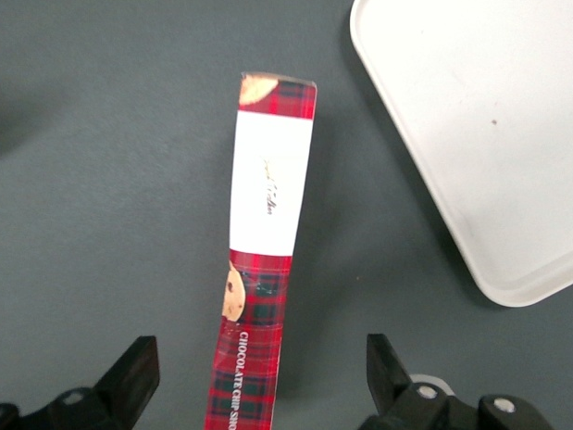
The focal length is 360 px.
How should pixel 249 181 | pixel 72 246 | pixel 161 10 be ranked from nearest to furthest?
pixel 249 181 < pixel 161 10 < pixel 72 246

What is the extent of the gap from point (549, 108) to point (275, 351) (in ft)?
0.859

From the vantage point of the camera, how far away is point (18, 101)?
26.6cm

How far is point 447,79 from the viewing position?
0.861ft

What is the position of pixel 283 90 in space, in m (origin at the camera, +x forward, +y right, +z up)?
(0.185, -0.001, 0.064)

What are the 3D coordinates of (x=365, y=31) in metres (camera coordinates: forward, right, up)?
(0.257, 0.056, 0.130)

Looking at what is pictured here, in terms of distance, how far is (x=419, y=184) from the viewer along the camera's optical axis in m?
0.275

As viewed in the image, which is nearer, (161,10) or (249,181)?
(249,181)

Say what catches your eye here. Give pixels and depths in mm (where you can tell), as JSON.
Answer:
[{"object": "white label band", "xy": [269, 183]}, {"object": "red cookie box", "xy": [255, 326], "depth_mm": 193}, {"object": "tray", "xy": [479, 115], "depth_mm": 266}]

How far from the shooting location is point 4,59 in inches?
10.31

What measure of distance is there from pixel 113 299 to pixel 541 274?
0.339 metres

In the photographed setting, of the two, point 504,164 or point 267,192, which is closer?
point 267,192

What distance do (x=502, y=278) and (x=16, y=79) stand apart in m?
0.397

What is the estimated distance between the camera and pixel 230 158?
0.271m

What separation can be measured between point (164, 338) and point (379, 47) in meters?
0.278

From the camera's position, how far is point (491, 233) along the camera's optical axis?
0.905ft

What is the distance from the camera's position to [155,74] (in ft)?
0.866

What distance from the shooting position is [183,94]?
0.872ft
